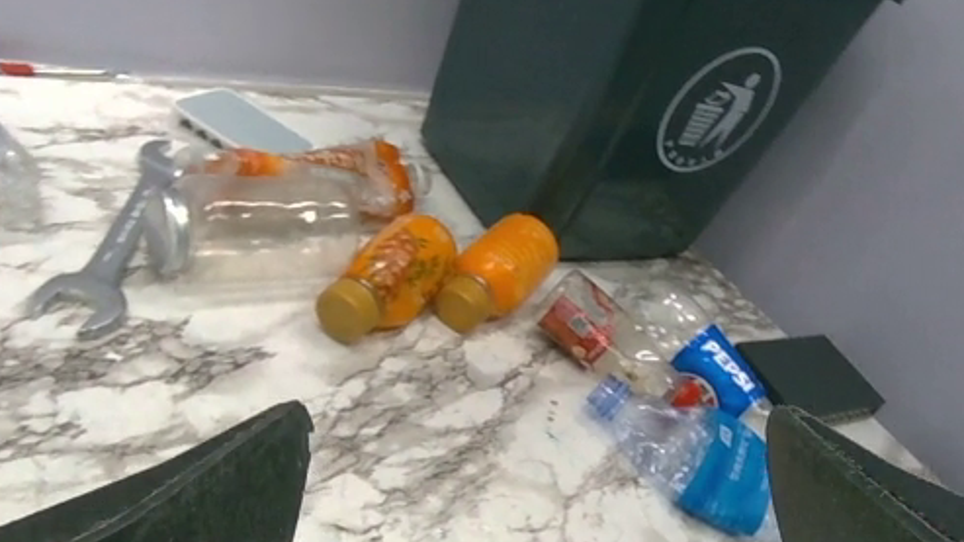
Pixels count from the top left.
<question>Are my finger tips less than 20 centimeters off from the wrench seen at (92,286)? Return a boolean.</question>
<answer>false</answer>
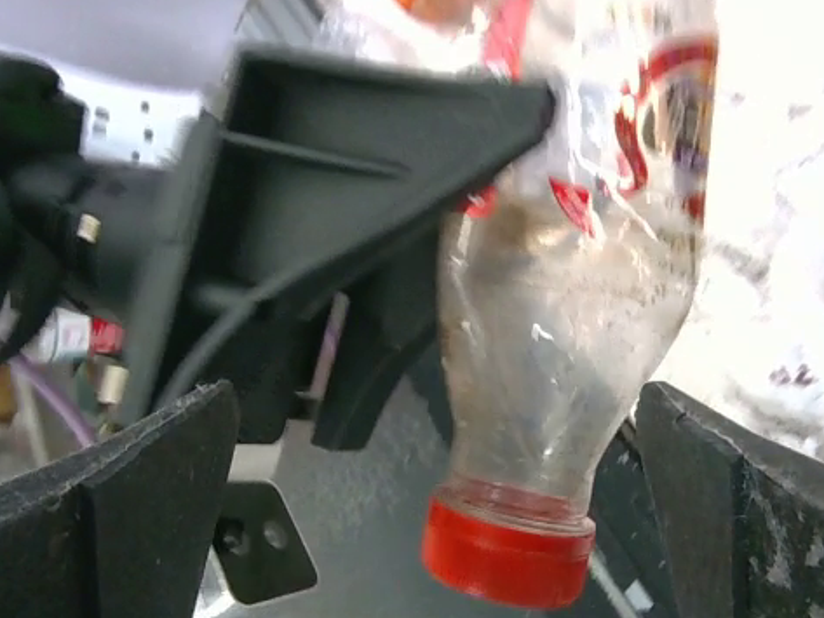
<question>Are my finger tips less than 6 centimeters off from the cap seen at (500,563)? Return a boolean.</question>
<answer>true</answer>
